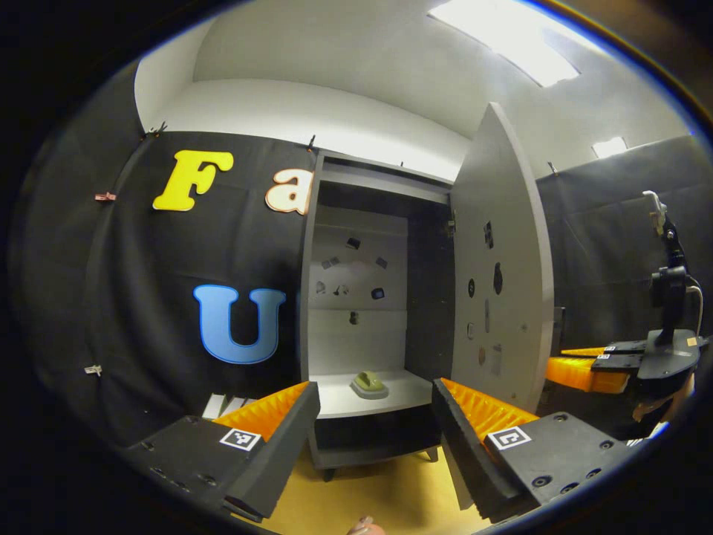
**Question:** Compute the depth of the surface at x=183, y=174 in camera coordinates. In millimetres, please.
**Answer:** Roughly 712mm.

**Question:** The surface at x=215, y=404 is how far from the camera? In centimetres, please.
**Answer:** Roughly 45.9cm.

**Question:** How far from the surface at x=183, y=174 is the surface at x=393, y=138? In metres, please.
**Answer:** Roughly 1.343m.

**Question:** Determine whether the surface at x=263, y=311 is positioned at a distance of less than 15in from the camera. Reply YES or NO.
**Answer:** NO.

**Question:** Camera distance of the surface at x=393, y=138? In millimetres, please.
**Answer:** Roughly 1433mm.

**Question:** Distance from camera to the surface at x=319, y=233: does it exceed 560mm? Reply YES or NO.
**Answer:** YES.

